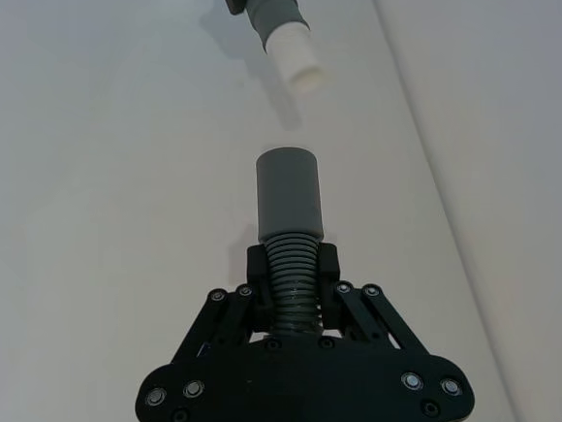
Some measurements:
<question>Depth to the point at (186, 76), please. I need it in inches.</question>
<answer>12.6 inches</answer>
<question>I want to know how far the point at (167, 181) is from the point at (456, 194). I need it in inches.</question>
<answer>10.9 inches</answer>
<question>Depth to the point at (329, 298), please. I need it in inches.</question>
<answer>6.0 inches</answer>
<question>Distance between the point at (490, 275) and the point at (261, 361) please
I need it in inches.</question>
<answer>12.1 inches</answer>
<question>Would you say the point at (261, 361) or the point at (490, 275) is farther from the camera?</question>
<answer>The point at (490, 275)</answer>
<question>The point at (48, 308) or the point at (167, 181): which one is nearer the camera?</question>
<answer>The point at (48, 308)</answer>
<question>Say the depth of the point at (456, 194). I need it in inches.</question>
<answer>15.0 inches</answer>
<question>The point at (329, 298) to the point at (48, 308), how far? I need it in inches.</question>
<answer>7.2 inches</answer>
